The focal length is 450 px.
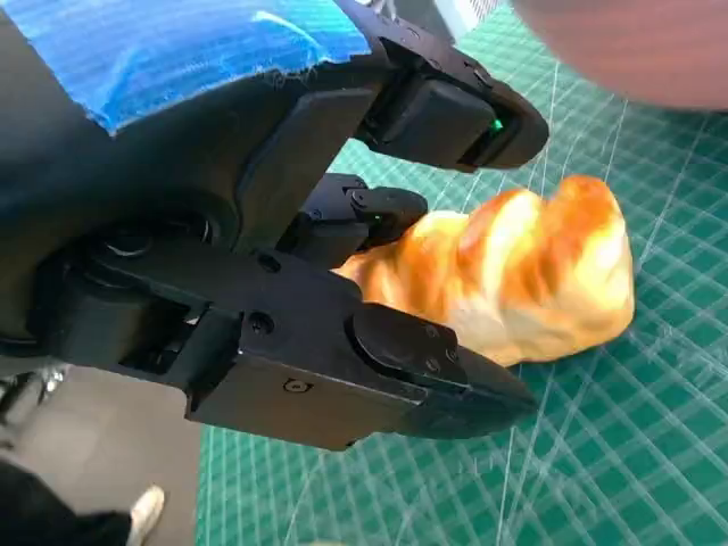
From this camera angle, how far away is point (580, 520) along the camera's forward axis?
0.120 m

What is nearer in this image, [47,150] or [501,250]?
[47,150]

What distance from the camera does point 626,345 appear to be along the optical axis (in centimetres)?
14.1

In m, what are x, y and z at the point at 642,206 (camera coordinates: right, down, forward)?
(0.106, -0.026, 0.168)

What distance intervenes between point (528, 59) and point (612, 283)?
0.742 feet

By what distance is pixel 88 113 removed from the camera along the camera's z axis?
0.170 ft

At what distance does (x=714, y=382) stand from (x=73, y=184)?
0.501 ft

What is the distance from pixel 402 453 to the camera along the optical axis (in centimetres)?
16.7

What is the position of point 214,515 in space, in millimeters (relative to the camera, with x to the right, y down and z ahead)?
(-70, 113, 209)

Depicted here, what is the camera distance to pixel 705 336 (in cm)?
12.9

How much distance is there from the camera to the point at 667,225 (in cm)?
15.7

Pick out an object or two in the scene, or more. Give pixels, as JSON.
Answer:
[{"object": "bread", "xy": [519, 278]}]

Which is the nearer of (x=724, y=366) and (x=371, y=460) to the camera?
(x=724, y=366)

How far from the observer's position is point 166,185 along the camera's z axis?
6.1 cm

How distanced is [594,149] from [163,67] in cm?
19.8

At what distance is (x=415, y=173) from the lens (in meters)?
0.284

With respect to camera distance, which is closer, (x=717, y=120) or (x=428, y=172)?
(x=717, y=120)

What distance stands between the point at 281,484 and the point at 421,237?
12.9cm
